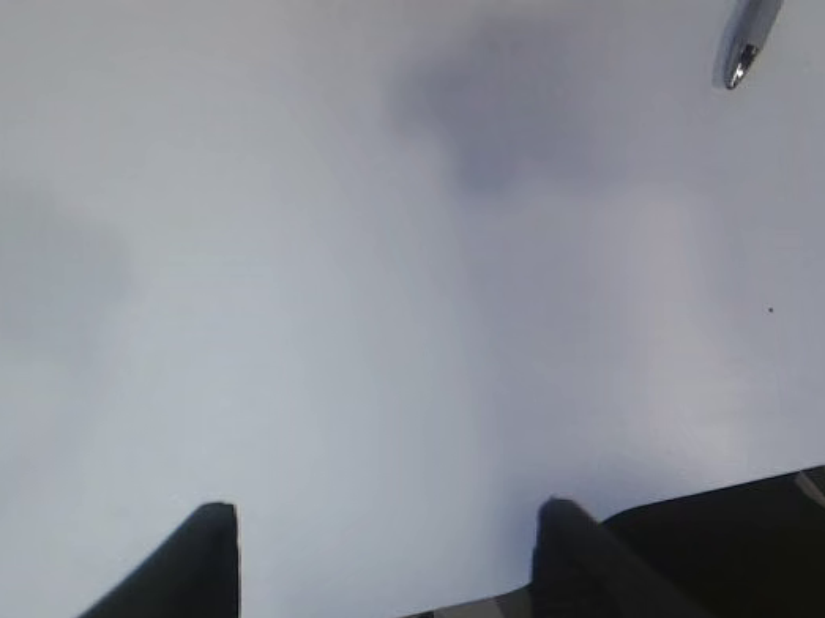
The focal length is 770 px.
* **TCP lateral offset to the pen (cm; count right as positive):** +14.5
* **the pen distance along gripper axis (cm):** 22.7
